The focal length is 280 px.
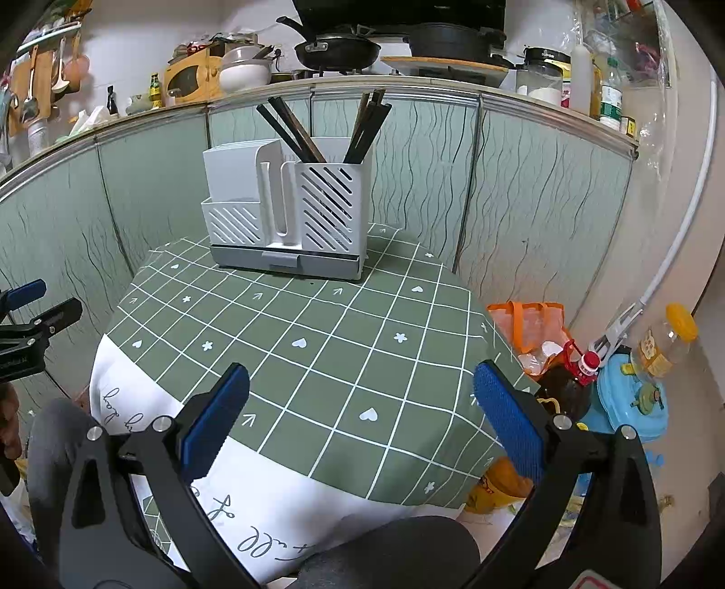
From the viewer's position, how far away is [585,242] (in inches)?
22.01

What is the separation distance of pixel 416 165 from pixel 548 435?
0.704 metres

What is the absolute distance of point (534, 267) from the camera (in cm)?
66.0

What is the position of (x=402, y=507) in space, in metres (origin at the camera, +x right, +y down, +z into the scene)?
(0.038, 0.191, 0.188)

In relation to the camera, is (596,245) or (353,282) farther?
(596,245)

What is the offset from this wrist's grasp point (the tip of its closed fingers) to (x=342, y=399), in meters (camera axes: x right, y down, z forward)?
(-0.017, 0.063, 0.112)

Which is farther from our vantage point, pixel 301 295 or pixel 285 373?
pixel 301 295

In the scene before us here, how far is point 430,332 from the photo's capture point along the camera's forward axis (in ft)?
1.020

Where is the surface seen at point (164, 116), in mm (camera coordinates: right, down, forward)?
(-631, -563, 604)

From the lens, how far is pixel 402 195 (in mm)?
719

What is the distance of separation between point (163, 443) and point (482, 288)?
0.819m

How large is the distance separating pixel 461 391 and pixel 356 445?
11.3 centimetres

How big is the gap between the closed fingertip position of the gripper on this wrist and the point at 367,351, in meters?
0.162

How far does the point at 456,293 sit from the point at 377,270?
120 millimetres

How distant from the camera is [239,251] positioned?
0.382 metres

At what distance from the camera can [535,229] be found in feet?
1.986

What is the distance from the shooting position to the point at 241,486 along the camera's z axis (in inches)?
6.55

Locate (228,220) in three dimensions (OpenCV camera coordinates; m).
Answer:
(-0.189, -0.100, 0.361)

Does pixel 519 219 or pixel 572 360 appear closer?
pixel 572 360

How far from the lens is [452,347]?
0.952 feet

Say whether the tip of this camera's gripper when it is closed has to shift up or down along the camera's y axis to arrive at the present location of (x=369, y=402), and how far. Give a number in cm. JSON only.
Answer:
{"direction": "down", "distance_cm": 6.6}

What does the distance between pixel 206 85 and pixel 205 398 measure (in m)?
1.372

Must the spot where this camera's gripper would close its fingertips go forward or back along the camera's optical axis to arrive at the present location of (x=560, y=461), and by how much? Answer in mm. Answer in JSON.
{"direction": "back", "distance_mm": 80}

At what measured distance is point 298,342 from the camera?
11.57 inches

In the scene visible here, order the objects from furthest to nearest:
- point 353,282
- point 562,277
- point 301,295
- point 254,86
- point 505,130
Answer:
1. point 254,86
2. point 562,277
3. point 505,130
4. point 353,282
5. point 301,295

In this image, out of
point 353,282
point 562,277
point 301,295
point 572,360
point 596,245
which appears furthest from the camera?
point 562,277

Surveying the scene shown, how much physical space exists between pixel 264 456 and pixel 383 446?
10.0 cm
